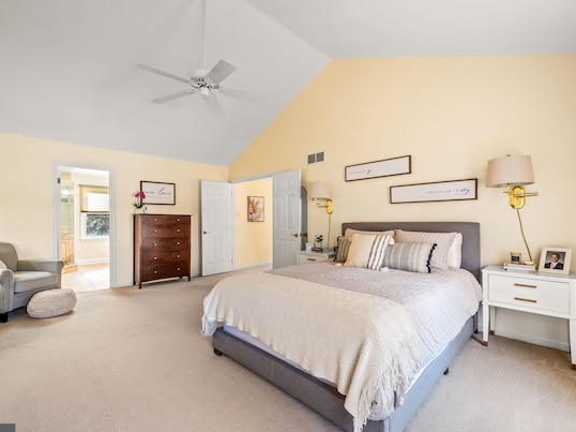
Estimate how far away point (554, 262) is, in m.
2.580
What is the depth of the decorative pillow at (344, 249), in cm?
353.7
